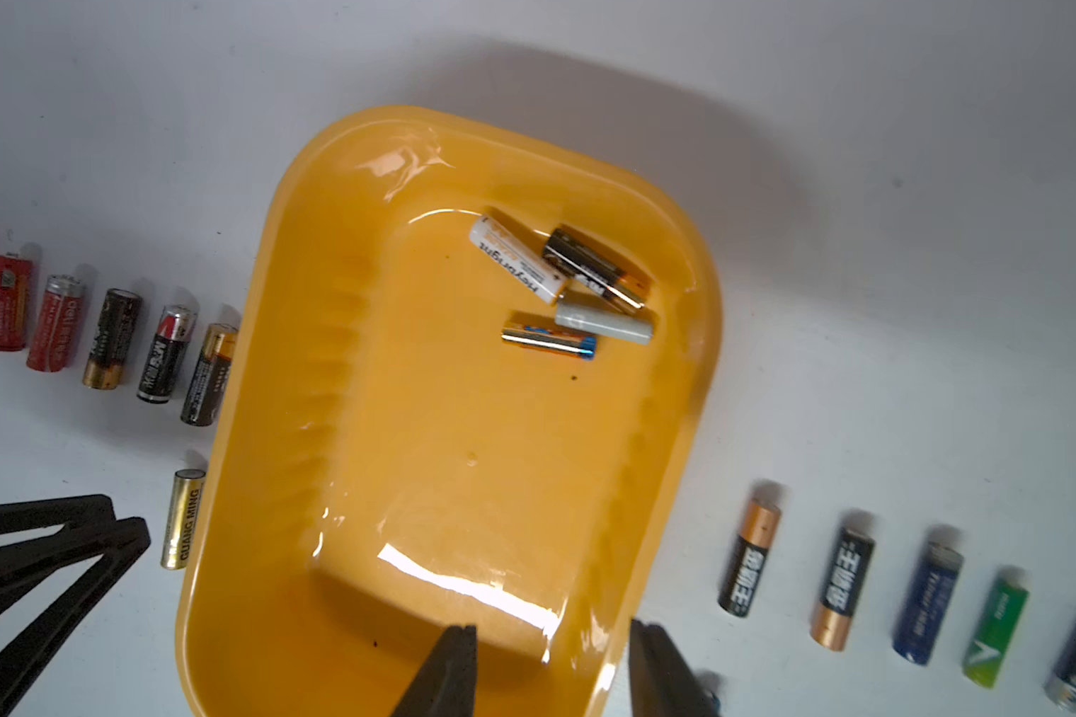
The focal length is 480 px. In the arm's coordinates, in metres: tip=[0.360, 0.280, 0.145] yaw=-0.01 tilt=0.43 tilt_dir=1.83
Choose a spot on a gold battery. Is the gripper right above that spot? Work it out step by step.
Gold battery: at (185, 500)
Where the gripper would land: (581, 481)
Gap right in the picture ~ -0.198 m
Gap up in the picture ~ -0.014 m
Picture right, in the arm's axes = (cos(yaw), sin(yaw)) = (cos(-0.01), sin(-0.01)) = (1.000, -0.010)
Picture up, in the arm's axes = (-sin(yaw), cos(yaw)) = (0.010, 1.000)
Move = gap right * picture right + gap up * picture up = -0.198 * (1.000, -0.010) + (-0.014) * (0.010, 1.000) = (-0.198, -0.012) m
Goal = tip + move = (0.360, 0.280) + (-0.198, -0.012) = (0.162, 0.268) m
Distance to move = sqrt((-0.198)**2 + (-0.012)**2) = 0.198 m
Lined up (within 0.02 m)? 0.198 >= 0.02, so no
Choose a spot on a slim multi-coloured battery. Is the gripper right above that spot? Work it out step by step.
Slim multi-coloured battery: at (1006, 598)
Where the gripper would land: (581, 481)
Gap right in the picture ~ 0.179 m
Gap up in the picture ~ -0.038 m
Picture right, in the arm's axes = (cos(yaw), sin(yaw)) = (cos(-0.01), sin(-0.01)) = (1.000, -0.010)
Picture up, in the arm's axes = (-sin(yaw), cos(yaw)) = (0.010, 1.000)
Move = gap right * picture right + gap up * picture up = 0.179 * (1.000, -0.010) + (-0.038) * (0.010, 1.000) = (0.179, -0.040) m
Goal = tip + move = (0.360, 0.280) + (0.179, -0.040) = (0.539, 0.240) m
Distance to move = sqrt(0.179**2 + (-0.040)**2) = 0.183 m
Lined up (within 0.02 m)? 0.183 >= 0.02, so no
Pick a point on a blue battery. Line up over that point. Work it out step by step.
Blue battery: at (940, 563)
Where the gripper would land: (581, 481)
Gap right in the picture ~ 0.151 m
Gap up in the picture ~ -0.024 m
Picture right, in the arm's axes = (cos(yaw), sin(yaw)) = (cos(-0.01), sin(-0.01)) = (1.000, -0.010)
Picture up, in the arm's axes = (-sin(yaw), cos(yaw)) = (0.010, 1.000)
Move = gap right * picture right + gap up * picture up = 0.151 * (1.000, -0.010) + (-0.024) * (0.010, 1.000) = (0.151, -0.026) m
Goal = tip + move = (0.360, 0.280) + (0.151, -0.026) = (0.511, 0.254) m
Distance to move = sqrt(0.151**2 + (-0.026)**2) = 0.153 m
Lined up before the move (within 0.02 m)? 0.153 >= 0.02, so no
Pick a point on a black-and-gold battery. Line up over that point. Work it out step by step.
Black-and-gold battery: at (119, 312)
Where the gripper would land: (581, 481)
Gap right in the picture ~ -0.230 m
Gap up in the picture ~ 0.074 m
Picture right, in the arm's axes = (cos(yaw), sin(yaw)) = (cos(-0.01), sin(-0.01)) = (1.000, -0.010)
Picture up, in the arm's axes = (-sin(yaw), cos(yaw)) = (0.010, 1.000)
Move = gap right * picture right + gap up * picture up = -0.230 * (1.000, -0.010) + 0.074 * (0.010, 1.000) = (-0.229, 0.076) m
Goal = tip + move = (0.360, 0.280) + (-0.229, 0.076) = (0.131, 0.356) m
Distance to move = sqrt((-0.229)**2 + 0.076**2) = 0.241 m
Lined up before the move (within 0.02 m)? 0.241 >= 0.02, so no
